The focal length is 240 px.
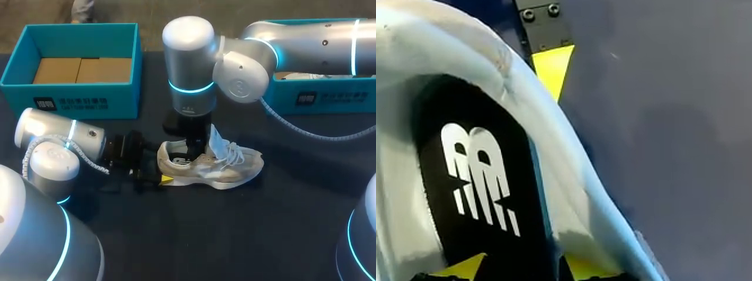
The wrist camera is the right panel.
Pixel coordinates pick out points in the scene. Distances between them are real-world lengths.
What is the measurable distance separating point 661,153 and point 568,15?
11.8 centimetres

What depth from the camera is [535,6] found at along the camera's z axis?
0.097 meters

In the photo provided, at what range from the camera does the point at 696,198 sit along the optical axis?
0.540 feet

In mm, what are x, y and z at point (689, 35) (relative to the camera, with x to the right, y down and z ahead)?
(110, -92, 170)

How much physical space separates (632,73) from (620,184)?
78mm

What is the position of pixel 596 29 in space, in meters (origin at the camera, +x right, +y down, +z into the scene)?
(0.025, -0.080, 0.158)

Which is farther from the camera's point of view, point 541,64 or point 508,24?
point 508,24

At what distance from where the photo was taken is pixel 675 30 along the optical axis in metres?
0.168

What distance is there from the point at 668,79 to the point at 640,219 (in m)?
0.105

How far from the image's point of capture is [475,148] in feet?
0.336

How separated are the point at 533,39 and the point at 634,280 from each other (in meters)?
0.109

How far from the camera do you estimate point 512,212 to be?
10.3 centimetres

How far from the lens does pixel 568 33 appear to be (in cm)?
10.2

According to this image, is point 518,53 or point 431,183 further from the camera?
point 518,53

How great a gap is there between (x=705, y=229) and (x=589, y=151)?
4.92 inches

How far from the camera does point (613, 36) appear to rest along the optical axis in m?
0.159

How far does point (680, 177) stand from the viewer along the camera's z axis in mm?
163

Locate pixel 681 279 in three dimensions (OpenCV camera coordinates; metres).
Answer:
(0.108, 0.114, 0.162)

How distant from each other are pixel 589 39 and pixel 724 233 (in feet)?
0.652

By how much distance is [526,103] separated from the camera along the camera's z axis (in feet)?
0.231

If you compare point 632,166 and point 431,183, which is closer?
point 431,183
